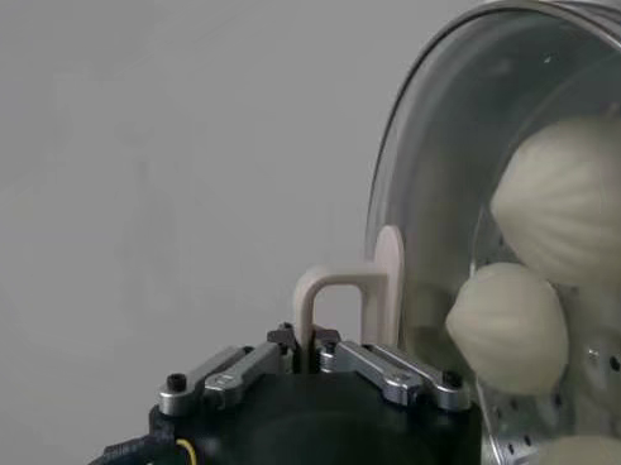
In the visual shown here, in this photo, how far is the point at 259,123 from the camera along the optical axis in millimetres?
475

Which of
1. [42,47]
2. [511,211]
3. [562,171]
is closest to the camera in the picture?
[562,171]

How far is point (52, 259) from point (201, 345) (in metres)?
0.203

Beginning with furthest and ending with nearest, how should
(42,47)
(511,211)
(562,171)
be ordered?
(42,47), (511,211), (562,171)

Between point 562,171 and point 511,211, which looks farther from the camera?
point 511,211

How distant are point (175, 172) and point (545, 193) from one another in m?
0.387

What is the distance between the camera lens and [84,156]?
1.518ft

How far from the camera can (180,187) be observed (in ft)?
1.548

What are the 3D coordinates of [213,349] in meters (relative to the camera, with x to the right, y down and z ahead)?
(-0.116, 0.139, 0.484)

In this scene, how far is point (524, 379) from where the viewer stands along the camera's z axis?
0.772 ft

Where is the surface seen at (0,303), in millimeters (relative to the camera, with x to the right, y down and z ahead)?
(-370, 85, 464)

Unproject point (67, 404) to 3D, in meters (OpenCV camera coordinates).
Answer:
(-0.293, 0.208, 0.475)

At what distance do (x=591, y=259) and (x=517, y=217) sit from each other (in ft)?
0.110

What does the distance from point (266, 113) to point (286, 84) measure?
0.040 metres

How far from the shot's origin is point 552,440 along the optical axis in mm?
251

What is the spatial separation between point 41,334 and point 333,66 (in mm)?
467

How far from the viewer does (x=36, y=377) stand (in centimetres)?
47.1

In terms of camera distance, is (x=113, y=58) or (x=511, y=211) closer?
(x=511, y=211)

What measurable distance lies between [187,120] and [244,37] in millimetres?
114

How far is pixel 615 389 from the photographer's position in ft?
0.677

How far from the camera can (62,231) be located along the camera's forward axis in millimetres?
465

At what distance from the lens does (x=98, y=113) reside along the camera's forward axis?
1.513ft

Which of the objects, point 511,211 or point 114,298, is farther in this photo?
point 114,298
